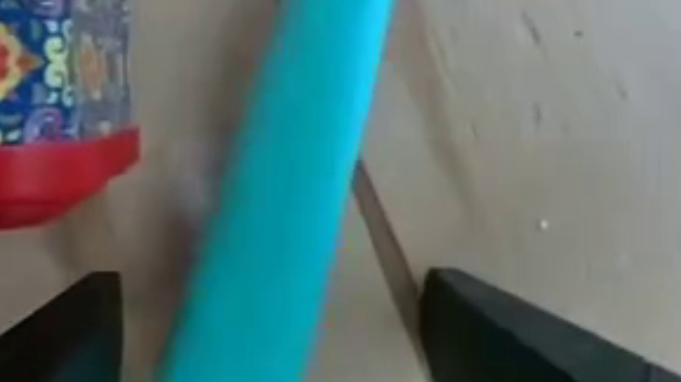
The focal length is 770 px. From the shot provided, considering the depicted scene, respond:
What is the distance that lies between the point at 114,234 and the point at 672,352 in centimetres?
7.9

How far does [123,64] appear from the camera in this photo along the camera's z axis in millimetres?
93

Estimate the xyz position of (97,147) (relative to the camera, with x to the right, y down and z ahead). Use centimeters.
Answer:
(-2.3, -0.4, 6.9)

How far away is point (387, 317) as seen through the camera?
109 millimetres

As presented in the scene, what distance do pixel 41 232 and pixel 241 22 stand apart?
0.131ft

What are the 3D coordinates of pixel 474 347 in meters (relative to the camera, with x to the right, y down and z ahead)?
(0.016, 0.020, 0.100)

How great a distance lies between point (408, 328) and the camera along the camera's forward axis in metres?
0.11

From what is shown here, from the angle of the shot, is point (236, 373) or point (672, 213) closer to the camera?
point (236, 373)

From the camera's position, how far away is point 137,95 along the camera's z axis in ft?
0.33

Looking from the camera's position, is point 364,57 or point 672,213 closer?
point 364,57

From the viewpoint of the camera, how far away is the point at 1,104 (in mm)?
58

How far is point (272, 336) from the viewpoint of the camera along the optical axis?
0.298 ft

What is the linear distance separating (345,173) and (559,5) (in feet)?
0.12

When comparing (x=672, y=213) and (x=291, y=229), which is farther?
(x=672, y=213)

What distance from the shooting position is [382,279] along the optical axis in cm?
10.8

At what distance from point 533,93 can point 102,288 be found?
0.204ft

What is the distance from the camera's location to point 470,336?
10.2cm
